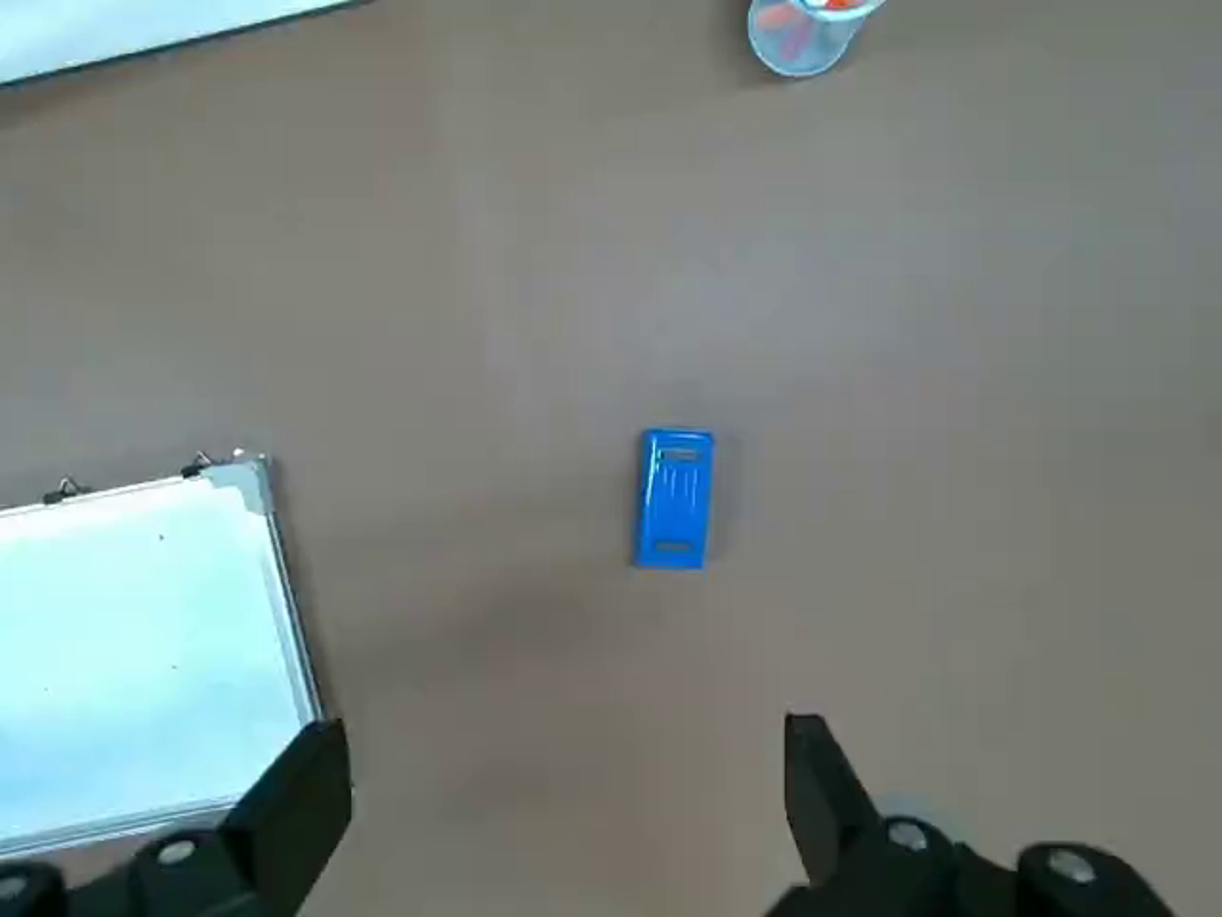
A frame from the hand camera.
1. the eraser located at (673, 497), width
0.056 m
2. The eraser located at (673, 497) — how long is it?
0.108 m
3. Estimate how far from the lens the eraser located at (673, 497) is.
0.568 m
